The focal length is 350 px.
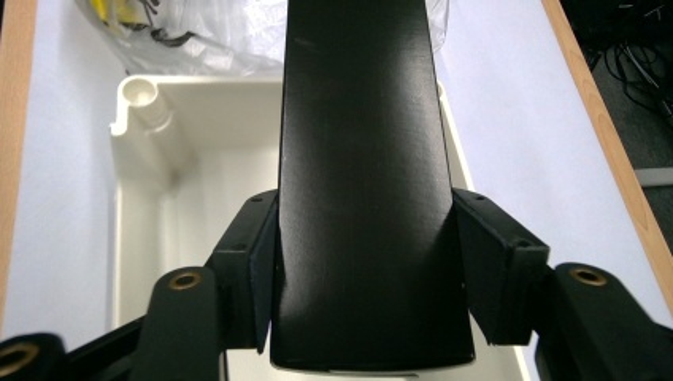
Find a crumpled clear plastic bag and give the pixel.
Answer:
(215,26)

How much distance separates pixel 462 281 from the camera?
0.086m

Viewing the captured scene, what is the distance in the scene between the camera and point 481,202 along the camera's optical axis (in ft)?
0.291

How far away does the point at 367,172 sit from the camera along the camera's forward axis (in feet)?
0.307

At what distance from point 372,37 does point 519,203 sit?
26.5cm

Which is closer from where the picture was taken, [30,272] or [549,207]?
[30,272]

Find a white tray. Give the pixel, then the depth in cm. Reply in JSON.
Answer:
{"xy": [161, 197], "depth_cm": 23.8}

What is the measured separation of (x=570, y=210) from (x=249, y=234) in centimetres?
35.5

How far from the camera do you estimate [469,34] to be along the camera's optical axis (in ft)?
1.206

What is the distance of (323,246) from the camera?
0.087m

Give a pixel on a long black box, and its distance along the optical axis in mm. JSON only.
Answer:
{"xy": [361, 181], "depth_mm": 93}

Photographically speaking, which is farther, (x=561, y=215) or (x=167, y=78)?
(x=561, y=215)

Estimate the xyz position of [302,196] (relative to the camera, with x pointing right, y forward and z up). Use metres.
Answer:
(-0.009, 0.091, -0.002)

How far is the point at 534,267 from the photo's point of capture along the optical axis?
68 mm

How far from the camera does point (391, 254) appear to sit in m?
0.087

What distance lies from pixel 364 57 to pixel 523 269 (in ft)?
0.253

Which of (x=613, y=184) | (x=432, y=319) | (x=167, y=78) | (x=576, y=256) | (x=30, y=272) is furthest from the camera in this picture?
(x=613, y=184)

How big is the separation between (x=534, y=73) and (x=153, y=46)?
0.369 meters

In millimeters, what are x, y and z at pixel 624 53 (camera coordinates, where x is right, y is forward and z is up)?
(1303, 1547, 619)

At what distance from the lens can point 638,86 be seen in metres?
1.504
